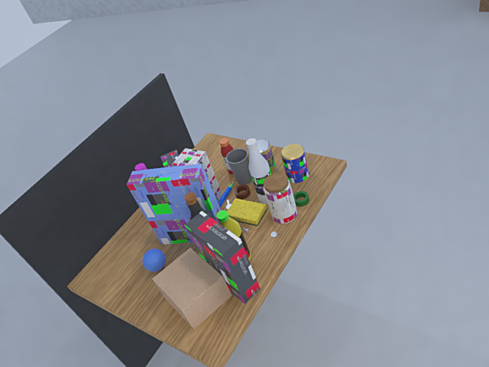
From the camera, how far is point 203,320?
1.18 meters

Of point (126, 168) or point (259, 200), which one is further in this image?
point (126, 168)

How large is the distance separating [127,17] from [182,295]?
4.79 meters

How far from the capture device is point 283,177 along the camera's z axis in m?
1.28

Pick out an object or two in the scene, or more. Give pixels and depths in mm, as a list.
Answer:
- sponge (247, 212): 1389 mm

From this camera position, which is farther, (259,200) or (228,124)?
(228,124)

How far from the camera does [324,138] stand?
2802mm

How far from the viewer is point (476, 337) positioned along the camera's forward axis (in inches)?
68.03

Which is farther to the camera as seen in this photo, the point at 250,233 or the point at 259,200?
the point at 259,200

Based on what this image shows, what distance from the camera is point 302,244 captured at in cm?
225.3

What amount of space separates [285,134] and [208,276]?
1.88m

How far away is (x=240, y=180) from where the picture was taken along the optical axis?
1.50 meters

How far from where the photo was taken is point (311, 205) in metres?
1.38

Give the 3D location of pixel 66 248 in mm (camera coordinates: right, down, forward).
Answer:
(-591, 217, 1506)

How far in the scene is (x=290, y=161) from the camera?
1.40 meters

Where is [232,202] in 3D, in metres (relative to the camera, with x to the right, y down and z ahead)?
(-0.037, 0.062, 1.434)

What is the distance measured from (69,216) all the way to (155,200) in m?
0.40

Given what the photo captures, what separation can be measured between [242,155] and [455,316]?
1.10 metres
